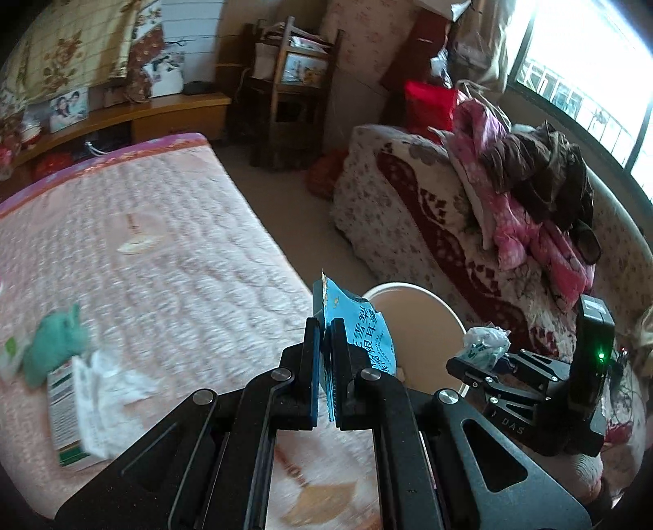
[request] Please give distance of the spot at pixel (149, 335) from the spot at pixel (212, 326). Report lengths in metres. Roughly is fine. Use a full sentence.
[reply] The segment joining the spot at pixel (149, 335) and the spot at pixel (212, 326) has a length of 0.08 m.
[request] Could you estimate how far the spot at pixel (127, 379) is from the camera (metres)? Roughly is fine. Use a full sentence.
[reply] The camera is separated from the spot at pixel (127, 379) by 0.18 m.
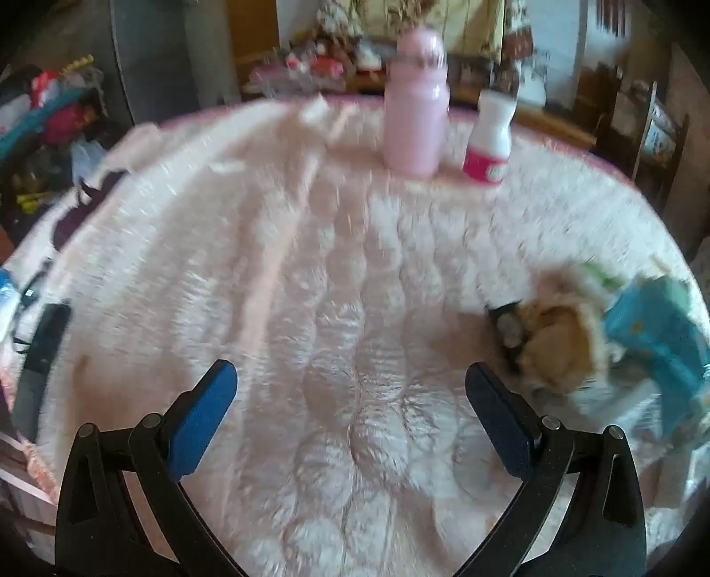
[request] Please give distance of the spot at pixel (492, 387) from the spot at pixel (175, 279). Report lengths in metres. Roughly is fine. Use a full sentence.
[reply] The segment joining the spot at pixel (492, 387) and the spot at pixel (175, 279) has a length of 0.22 m.
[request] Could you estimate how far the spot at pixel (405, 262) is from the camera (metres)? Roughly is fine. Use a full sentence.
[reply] The camera is separated from the spot at pixel (405, 262) by 0.19 m.
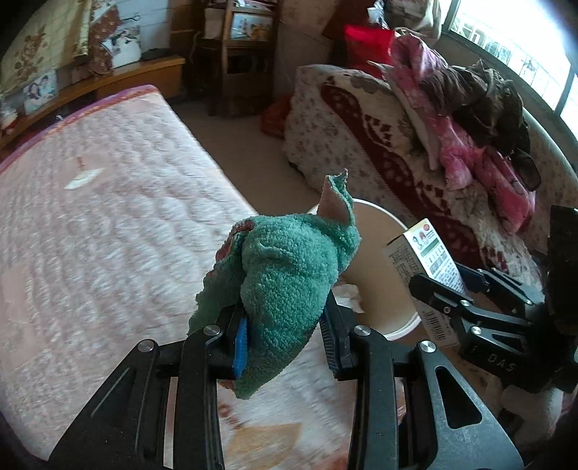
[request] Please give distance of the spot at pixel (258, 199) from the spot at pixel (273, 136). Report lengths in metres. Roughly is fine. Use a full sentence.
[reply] The segment joining the spot at pixel (258, 199) and the spot at pixel (273, 136) has a length of 0.51 m.
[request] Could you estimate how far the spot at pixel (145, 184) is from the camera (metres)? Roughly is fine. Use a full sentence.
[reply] The camera is separated from the spot at pixel (145, 184) by 0.23 m.
